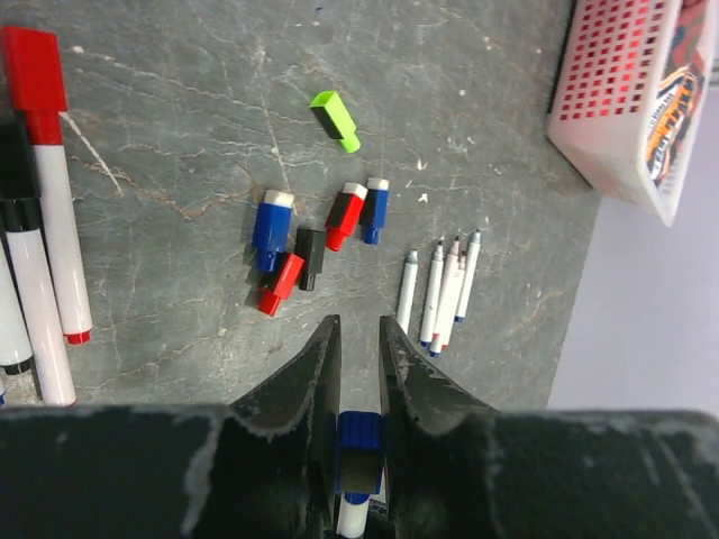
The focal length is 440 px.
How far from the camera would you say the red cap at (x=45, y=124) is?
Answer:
~13.9 centimetres
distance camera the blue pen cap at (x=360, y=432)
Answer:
~11.4 centimetres
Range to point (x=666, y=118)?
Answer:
~49.3 centimetres
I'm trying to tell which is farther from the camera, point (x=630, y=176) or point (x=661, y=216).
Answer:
Point (x=661, y=216)
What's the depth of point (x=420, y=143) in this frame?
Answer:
~30.9 centimetres
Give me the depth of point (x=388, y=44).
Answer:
~26.5 centimetres
